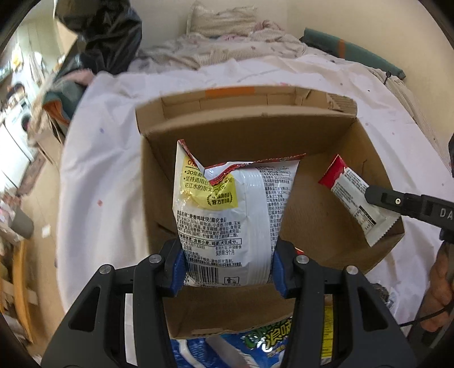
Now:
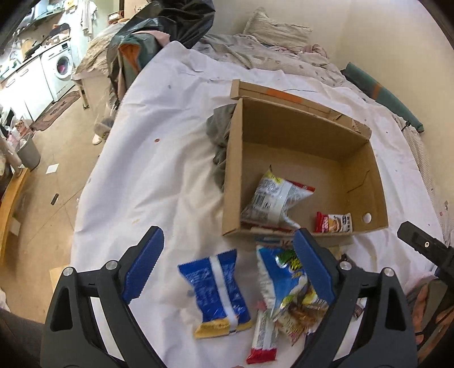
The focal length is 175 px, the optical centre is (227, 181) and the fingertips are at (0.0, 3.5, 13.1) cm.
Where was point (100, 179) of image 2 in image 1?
[64, 261]
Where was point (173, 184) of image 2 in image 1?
[126, 250]
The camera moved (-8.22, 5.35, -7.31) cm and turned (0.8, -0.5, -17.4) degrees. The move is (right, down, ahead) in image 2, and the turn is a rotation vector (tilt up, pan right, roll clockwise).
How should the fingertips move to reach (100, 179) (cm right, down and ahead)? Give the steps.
Same point in image 1: (64, 261)
Lens distortion: too large to triangulate
Estimated depth: about 24.6 cm
Right of the camera: about -22.2 cm
Down from the camera: about -0.3 cm
From the fingertips = (right, down, depth) - fingertips = (-22.2, -0.3, 24.6) - (0.0, 3.5, 13.1) = (-22.2, -3.8, 11.5) cm
Between the fingers? no
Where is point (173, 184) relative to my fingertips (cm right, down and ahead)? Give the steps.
Same point in image 1: (126, 250)
Lens distortion: too large to triangulate
Estimated depth: about 28.8 cm
Right of the camera: about -9.2 cm
Down from the camera: about 0.4 cm
From the fingertips = (right, down, depth) - fingertips = (-9.2, 0.4, 28.8) - (0.0, 3.5, 13.1) = (-9.2, -3.1, 15.7) cm
Between the fingers? no
